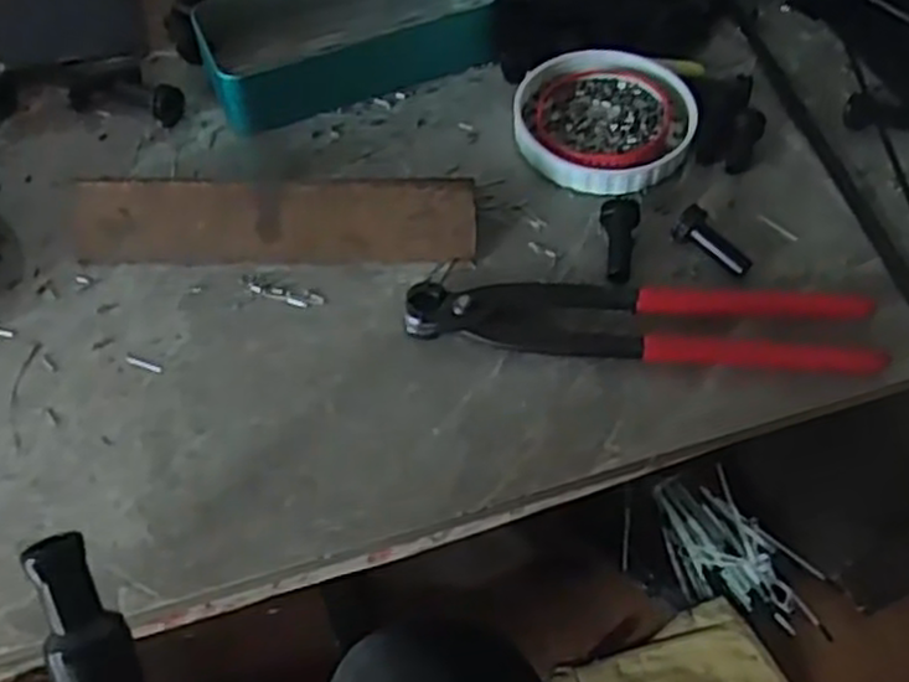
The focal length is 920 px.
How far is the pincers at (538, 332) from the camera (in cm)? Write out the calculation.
Opposite edges: (403, 328), (886, 356)
Real size ≈ 20.6 cm
Apparent size = √((886 − 403)² + (356 − 328)²) = 484 px
Depth = focal length × real size ÷ apparent size = 920 × 20.6 ÷ 484 = 39.2 cm
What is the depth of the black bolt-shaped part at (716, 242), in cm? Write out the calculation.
Opposite edges: (679, 217), (752, 263)
Real size ≈ 3.9 cm
Apparent size = √((752 − 679)² + (263 − 217)²) = 86 px
Depth = focal length × real size ÷ apparent size = 920 × 3.9 ÷ 86 = 41.7 cm
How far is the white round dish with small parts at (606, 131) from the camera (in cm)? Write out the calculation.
Opposite edges: (513, 122), (698, 122)
Real size ≈ 9.3 cm
Apparent size = 698 − 513 = 185 px
Depth = focal length × real size ÷ apparent size = 920 × 9.3 ÷ 185 = 46.2 cm
